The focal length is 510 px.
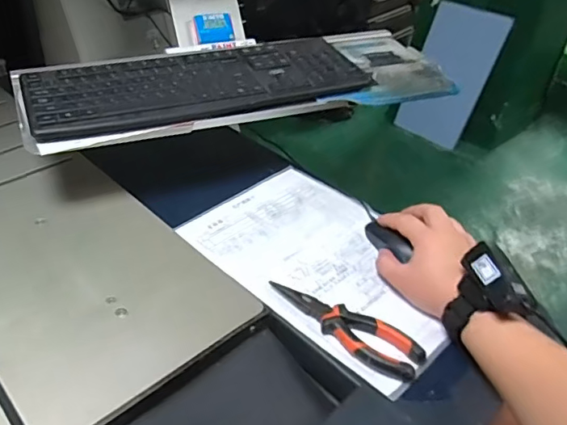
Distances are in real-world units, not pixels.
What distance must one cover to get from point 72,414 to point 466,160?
2258 millimetres

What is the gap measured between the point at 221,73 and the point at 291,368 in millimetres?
388

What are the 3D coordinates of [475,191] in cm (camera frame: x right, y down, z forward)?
(79.4, -8.6, 228.8)

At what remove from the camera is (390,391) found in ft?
1.484

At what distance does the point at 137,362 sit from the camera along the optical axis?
0.433m

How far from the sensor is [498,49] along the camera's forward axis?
7.933 feet

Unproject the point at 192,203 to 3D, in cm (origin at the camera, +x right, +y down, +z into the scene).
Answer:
(-12.7, -1.2, 68.7)

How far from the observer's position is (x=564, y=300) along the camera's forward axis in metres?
1.850

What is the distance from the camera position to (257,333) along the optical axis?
50.0cm

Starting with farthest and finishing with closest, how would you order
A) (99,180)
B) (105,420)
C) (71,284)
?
(99,180) > (71,284) > (105,420)

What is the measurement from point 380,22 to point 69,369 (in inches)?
103.49

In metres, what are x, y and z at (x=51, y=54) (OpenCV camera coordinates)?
(-0.449, -0.305, 0.923)

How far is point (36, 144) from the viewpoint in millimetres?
527

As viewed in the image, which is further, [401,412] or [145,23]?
[145,23]

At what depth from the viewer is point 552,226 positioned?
87.18 inches

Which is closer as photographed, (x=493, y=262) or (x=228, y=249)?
(x=493, y=262)

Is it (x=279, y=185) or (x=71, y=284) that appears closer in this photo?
(x=71, y=284)

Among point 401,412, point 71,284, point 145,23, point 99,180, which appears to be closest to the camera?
point 401,412

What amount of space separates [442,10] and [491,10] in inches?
8.19

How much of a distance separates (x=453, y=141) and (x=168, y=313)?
2.395 metres

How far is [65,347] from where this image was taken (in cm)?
43.7

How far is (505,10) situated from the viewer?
2.421 m

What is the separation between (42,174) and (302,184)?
13.80 inches
